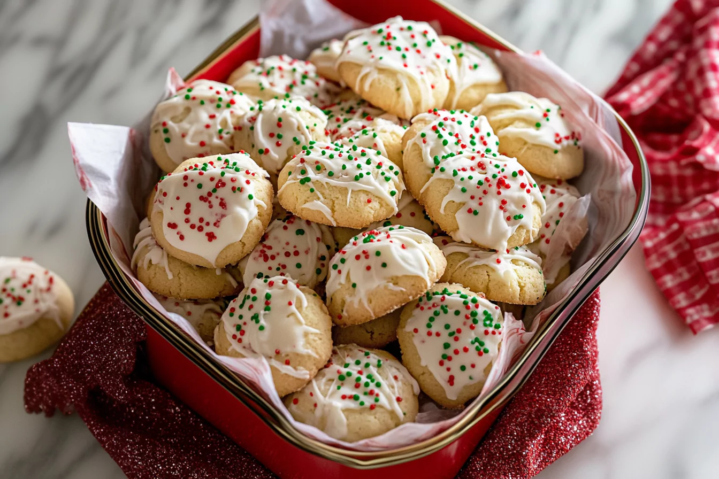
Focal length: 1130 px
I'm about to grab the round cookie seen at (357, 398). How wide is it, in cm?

Approximately 5.4 centimeters.

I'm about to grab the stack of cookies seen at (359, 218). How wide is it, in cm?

Approximately 19.9 centimeters.

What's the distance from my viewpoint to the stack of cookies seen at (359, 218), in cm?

Approximately 48.5 centimeters.

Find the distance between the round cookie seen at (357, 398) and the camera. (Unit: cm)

Approximately 46.1 centimeters.

